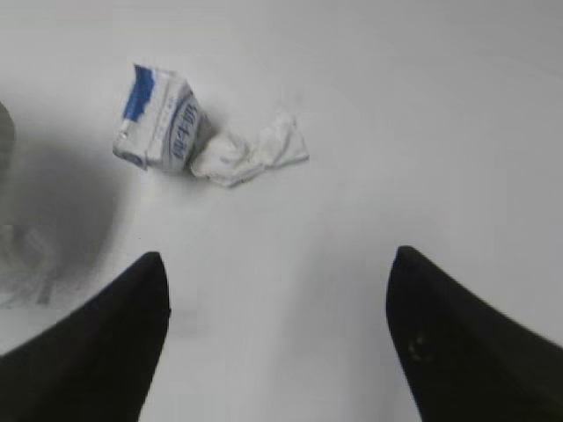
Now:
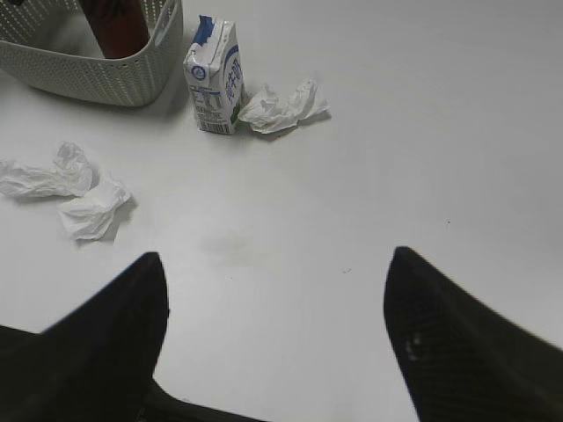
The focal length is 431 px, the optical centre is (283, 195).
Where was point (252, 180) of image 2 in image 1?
[208, 240]
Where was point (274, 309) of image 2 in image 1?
[221, 392]
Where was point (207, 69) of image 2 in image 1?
[143, 158]
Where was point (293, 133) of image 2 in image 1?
[261, 178]
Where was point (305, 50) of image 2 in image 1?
[288, 50]
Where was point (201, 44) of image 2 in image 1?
[135, 118]
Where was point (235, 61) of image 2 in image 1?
[188, 108]
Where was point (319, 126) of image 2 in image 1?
[294, 169]
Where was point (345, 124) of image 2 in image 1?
[325, 170]
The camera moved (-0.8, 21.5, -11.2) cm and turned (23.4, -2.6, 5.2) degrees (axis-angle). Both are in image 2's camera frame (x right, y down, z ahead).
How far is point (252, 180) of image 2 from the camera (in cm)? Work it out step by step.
Match in image 1: (208, 240)
Lens distortion: small
Corrected for the turn = (208, 240) rotated by (-23.4, 2.6, -5.2) degrees = (233, 443)
Disparity in y = 443 - 180 = 263 px
Pixels from centre = 443 - 195 = 248 px
Depth = (focal length · move down - pixels from centre · move ahead) / disparity = (431 · 21.5 - 248 · (-11.2)) / 263 = (9266.5 - (-2777.6)) / 263 = 12044.1 / 263 = 45.8 cm
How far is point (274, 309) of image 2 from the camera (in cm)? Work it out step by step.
Match in image 1: (221, 392)
Lens distortion: small
Corrected for the turn = (221, 392) rotated by (-23.4, 2.6, -5.2) degrees = (257, 677)
Disparity in y = 677 - 309 = 368 px
Pixels from centre = 677 - 195 = 482 px
Depth = (focal length · move down - pixels from centre · move ahead) / disparity = (431 · 21.5 - 482 · (-11.2)) / 368 = (9266.5 - (-5398.4)) / 368 = 14664.9 / 368 = 39.9 cm
